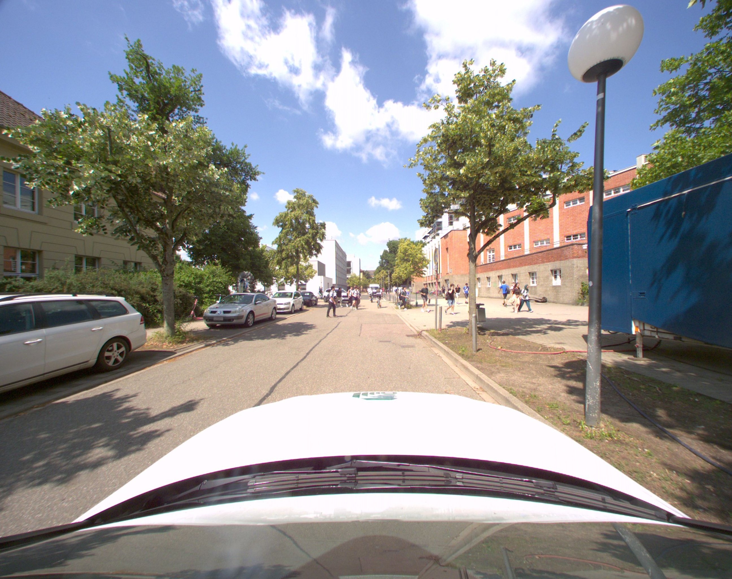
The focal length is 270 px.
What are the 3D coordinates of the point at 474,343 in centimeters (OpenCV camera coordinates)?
(260, 140, 692)

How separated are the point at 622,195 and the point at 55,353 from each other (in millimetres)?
9986

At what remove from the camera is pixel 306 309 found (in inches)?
833

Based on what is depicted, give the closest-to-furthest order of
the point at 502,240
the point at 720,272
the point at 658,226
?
the point at 720,272 → the point at 658,226 → the point at 502,240

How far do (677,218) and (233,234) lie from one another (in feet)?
101

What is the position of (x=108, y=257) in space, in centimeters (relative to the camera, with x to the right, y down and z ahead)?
(-1475, -165, 1538)

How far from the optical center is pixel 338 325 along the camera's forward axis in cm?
1228

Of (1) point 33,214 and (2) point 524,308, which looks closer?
(1) point 33,214

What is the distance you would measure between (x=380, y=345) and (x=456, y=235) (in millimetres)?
32025

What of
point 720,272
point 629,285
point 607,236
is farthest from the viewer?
point 607,236

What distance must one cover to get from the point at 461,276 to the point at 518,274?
1063 centimetres

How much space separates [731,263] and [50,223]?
21.6 m

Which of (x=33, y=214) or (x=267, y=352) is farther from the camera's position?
(x=33, y=214)

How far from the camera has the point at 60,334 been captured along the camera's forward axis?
4354 mm

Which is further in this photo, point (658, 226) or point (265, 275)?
point (265, 275)

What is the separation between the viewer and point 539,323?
1069cm

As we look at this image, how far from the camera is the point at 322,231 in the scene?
2130cm

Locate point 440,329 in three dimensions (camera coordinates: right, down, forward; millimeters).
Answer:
(2393, 1429, 9477)

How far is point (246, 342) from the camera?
8.40 m

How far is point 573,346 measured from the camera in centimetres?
608

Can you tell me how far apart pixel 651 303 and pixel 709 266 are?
0.95 meters

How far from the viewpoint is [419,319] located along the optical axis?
1383cm

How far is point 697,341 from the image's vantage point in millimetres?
4040
